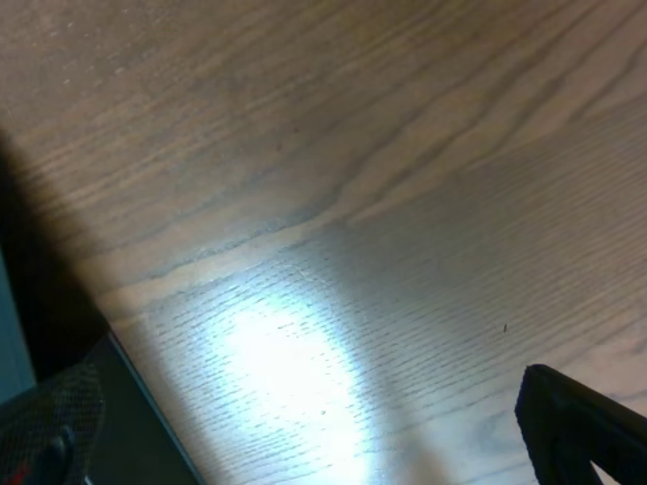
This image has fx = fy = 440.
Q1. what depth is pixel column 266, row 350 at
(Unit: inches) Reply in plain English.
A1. The estimated depth of pixel column 266, row 350 from the camera is 11.5 inches.

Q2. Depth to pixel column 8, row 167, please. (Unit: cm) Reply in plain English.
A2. Pixel column 8, row 167 sits 24.1 centimetres from the camera.

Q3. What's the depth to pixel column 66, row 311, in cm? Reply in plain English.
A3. Pixel column 66, row 311 lies at roughly 27.1 centimetres from the camera.

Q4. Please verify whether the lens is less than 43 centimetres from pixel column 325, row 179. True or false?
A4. True

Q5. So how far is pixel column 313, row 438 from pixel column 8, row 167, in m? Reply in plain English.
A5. The distance separating pixel column 313, row 438 and pixel column 8, row 167 is roughly 0.265 metres.

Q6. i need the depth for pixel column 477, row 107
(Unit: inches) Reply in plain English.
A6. Pixel column 477, row 107 has a depth from the camera of 10.1 inches.

